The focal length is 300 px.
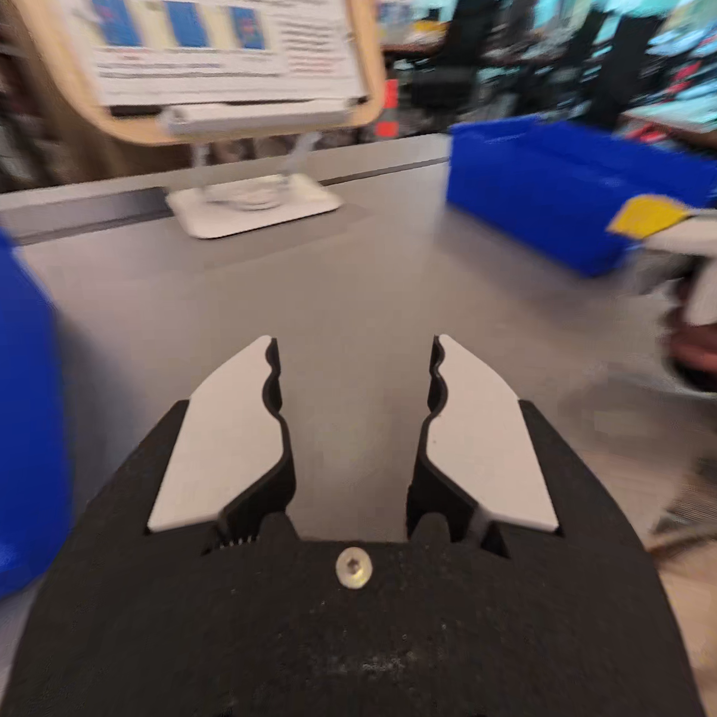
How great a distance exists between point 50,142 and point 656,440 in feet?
14.01

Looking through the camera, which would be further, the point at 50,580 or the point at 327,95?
the point at 327,95

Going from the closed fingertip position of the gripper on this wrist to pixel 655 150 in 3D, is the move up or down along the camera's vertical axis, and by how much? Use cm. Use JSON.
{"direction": "up", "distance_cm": 27.9}

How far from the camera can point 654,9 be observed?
431.2cm

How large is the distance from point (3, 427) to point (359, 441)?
0.624 ft

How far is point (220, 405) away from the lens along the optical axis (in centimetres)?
8.7

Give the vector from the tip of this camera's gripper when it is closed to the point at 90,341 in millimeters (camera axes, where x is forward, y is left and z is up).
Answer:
(127, 240, 6)

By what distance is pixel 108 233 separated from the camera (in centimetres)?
39.0

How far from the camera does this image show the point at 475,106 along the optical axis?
12.673 feet

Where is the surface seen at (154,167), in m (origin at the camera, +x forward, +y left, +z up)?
(1.442, 0.980, 0.914)

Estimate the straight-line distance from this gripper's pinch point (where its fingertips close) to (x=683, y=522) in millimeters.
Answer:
268

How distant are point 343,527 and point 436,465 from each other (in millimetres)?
140

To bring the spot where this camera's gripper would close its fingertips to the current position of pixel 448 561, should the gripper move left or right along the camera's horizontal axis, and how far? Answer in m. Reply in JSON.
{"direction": "right", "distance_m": 0.016}

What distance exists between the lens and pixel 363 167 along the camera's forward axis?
0.60 metres

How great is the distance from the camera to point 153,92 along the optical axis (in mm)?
277

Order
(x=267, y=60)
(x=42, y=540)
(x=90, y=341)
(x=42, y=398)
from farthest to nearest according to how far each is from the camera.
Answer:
(x=267, y=60) > (x=90, y=341) > (x=42, y=398) > (x=42, y=540)

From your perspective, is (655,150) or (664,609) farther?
(655,150)

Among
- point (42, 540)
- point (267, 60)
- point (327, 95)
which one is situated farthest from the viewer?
point (327, 95)

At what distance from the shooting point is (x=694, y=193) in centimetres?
39.8

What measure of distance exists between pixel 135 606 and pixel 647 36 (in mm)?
2830

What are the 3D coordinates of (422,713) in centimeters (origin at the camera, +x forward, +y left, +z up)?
(3.6, -0.8, -4.3)

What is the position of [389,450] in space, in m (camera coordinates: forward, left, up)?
(0.216, -0.022, -0.066)

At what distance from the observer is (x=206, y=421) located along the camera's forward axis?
8.1 cm

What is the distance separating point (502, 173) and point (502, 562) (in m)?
0.48

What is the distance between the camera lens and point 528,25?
8.125 feet

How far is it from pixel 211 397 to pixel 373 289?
0.27m

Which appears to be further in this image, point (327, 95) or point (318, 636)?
point (327, 95)
